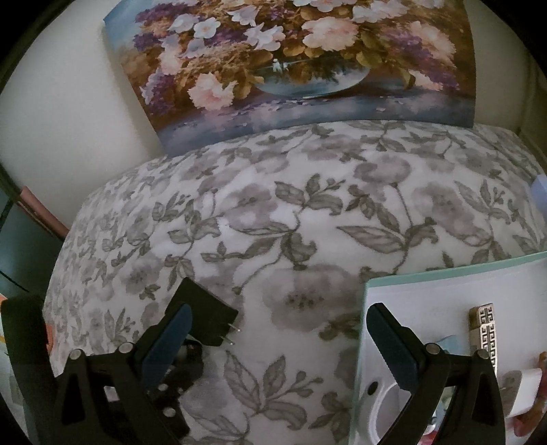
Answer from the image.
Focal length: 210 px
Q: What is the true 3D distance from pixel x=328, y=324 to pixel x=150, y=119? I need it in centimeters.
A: About 43.5 cm.
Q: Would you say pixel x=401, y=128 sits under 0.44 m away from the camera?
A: Yes.
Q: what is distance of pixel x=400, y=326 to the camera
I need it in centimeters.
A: It's about 7.6 cm away.
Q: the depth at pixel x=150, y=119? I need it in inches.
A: Roughly 11.8 in from the viewpoint.
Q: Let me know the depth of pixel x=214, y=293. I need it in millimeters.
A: 186 mm from the camera.
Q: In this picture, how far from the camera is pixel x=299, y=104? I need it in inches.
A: Estimated at 10.4 in.
